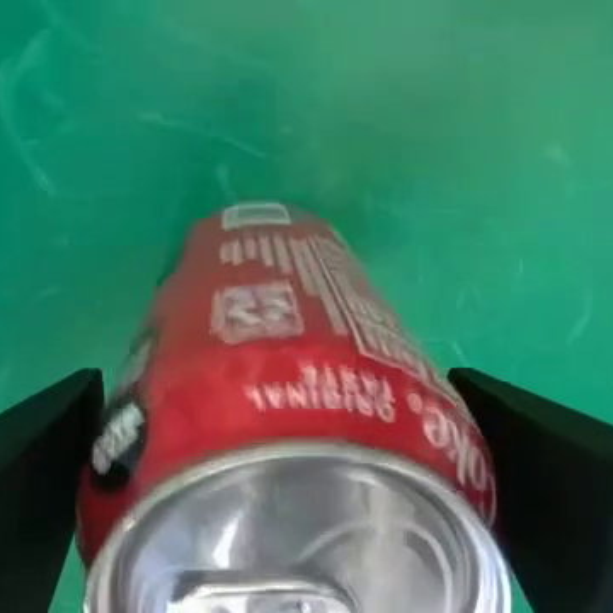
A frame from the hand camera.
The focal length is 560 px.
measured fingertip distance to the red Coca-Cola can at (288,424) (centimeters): 4.2
